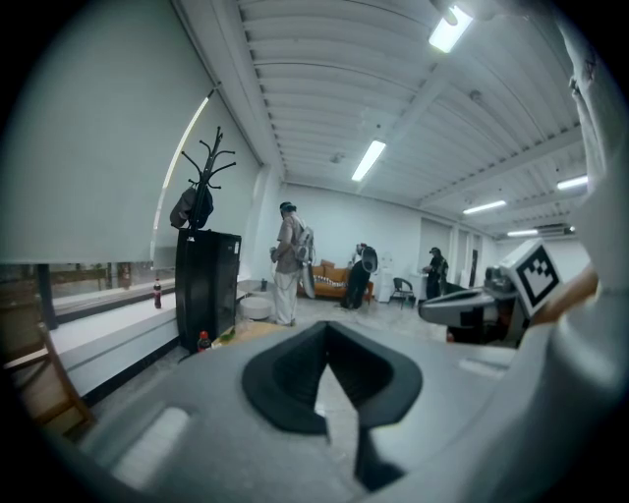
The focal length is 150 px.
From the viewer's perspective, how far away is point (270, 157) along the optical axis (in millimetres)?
2352

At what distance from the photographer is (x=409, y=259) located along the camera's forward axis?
142.09 inches

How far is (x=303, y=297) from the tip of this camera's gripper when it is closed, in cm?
298.3

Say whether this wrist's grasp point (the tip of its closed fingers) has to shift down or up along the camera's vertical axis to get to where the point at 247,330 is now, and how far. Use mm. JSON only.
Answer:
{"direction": "down", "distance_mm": 474}

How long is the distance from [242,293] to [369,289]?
7.845 ft

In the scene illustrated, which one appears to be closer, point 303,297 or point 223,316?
point 223,316

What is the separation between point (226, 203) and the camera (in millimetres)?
1687

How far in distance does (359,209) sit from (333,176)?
3.359 ft

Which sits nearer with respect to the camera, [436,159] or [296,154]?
[436,159]

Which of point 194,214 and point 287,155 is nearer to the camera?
point 194,214

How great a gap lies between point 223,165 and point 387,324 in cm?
316.5

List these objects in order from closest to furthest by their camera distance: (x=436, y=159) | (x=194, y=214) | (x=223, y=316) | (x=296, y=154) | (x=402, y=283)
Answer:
(x=194, y=214) → (x=223, y=316) → (x=436, y=159) → (x=296, y=154) → (x=402, y=283)

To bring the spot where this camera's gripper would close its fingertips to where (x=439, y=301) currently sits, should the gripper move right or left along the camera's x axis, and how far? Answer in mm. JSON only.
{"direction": "right", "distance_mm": 167}

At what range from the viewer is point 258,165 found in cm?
237.2

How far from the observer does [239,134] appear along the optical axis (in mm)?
1538

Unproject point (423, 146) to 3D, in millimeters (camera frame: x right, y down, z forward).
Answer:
(1538, -1502, 1716)

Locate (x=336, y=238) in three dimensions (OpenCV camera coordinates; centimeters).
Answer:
(37.1, -19.0, 348.1)

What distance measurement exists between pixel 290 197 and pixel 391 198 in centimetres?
255.0

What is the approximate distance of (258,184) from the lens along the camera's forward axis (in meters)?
2.445

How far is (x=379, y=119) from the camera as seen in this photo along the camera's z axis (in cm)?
149.2

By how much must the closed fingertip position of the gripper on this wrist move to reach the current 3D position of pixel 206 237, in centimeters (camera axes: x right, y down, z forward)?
(-80.2, -11.6, 77.2)

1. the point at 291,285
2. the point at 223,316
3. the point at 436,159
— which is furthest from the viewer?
the point at 436,159

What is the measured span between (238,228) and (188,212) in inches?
57.15

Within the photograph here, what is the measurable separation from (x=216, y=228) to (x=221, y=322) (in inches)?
44.19

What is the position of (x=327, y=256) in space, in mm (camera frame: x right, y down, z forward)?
(160, 250, 3440)

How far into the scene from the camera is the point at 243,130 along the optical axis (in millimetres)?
1557

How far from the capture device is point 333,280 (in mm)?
3210
